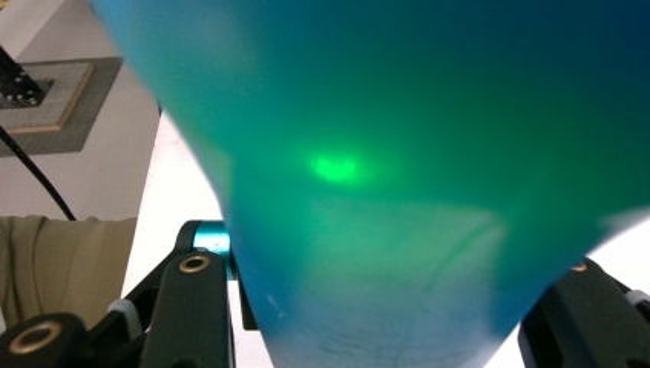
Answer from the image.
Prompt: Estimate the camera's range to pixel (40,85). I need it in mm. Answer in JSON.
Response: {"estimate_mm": 1469}

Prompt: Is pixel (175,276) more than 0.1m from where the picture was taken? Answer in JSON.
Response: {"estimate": false}

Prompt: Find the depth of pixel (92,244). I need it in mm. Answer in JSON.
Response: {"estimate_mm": 378}

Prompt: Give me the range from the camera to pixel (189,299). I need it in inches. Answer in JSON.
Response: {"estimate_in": 2.5}

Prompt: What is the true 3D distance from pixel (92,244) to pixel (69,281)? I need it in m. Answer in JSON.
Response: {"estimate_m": 0.044}

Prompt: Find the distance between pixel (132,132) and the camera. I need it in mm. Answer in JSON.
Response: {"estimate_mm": 1304}

